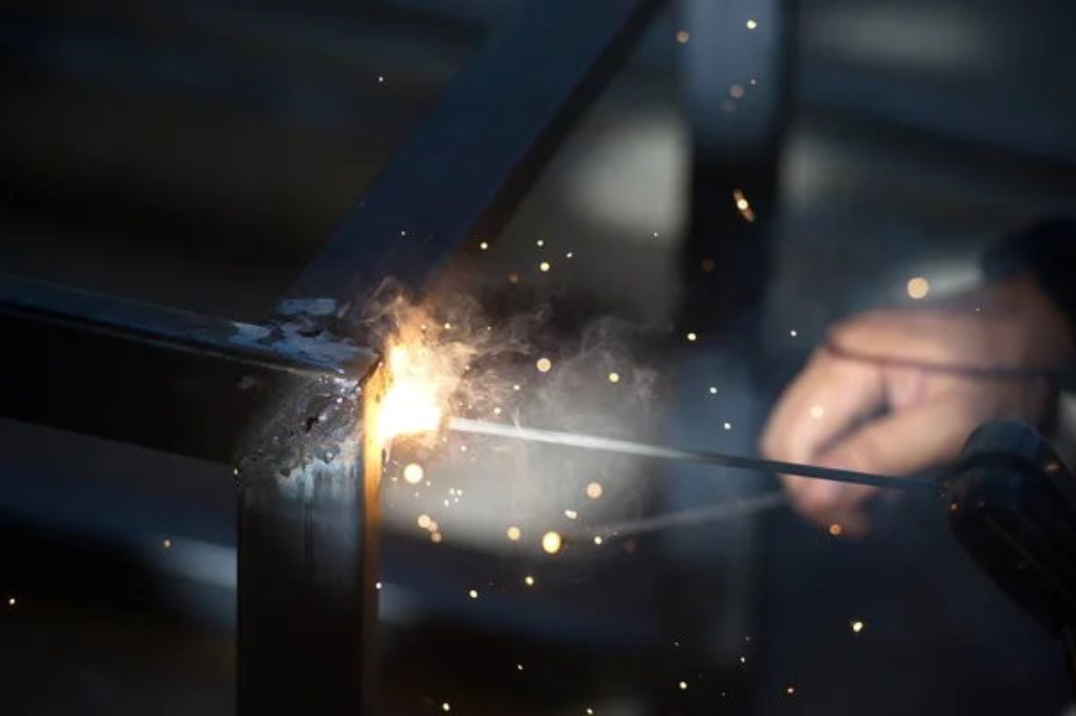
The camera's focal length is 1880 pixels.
Query: How far are the welding rod at (691, 454) and the surface at (685, 96) from each other?
Result: I get 13.3cm.
Query: Quick one: depth of the welding rod at (691, 454)?
Result: Depth: 61.9cm.
Query: What distance separates the surface at (668, 431) from the camera?
Result: Somewhere near 68.9cm.
Query: What's the distance from my viewpoint to the surface at (720, 26)?
Result: The camera is 65.5cm from the surface at (720, 26).
Query: What depth does the camera see the surface at (685, 96) at?
Result: Estimated at 66.5cm.
Query: Tell me the distance from the viewpoint to the surface at (994, 316).
Result: About 66.9cm.
